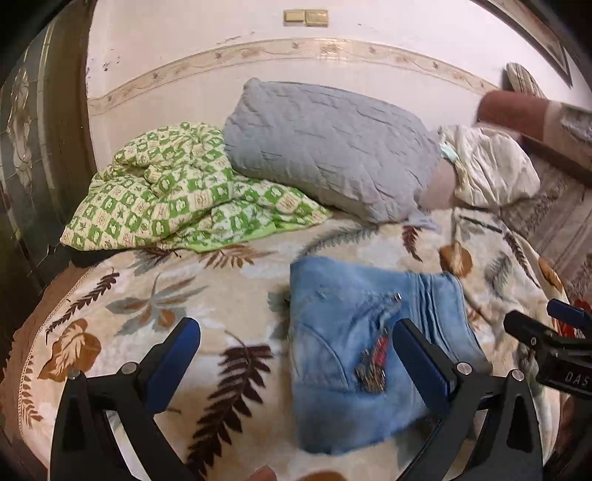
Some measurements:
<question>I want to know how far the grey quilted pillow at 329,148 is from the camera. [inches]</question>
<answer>18.7</answer>
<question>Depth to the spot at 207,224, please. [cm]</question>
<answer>46.1</answer>
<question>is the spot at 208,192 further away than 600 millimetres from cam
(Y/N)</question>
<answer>N</answer>
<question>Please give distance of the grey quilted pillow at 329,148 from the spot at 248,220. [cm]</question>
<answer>24.5</answer>
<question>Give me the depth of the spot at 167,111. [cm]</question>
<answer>71.0</answer>
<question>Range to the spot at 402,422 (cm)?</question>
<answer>12.4</answer>
